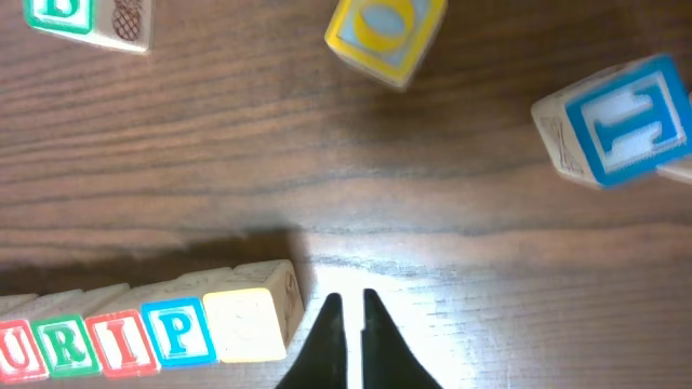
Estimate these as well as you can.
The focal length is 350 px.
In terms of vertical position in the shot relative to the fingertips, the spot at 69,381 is further down.
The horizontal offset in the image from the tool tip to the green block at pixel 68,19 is 10 cm left.
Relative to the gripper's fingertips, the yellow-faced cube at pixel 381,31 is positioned 1 cm right, 7 cm up and 5 cm forward.
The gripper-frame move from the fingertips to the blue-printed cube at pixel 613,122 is 8 cm right, 5 cm up and 3 cm forward.
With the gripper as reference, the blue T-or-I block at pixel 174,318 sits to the left.
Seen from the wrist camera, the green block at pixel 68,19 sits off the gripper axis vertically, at 8 cm up.
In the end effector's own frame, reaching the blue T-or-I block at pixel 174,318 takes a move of 7 cm left, 4 cm down and 4 cm forward.
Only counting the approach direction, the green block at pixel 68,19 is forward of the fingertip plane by 7 cm.
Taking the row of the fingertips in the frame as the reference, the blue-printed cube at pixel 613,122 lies above it.
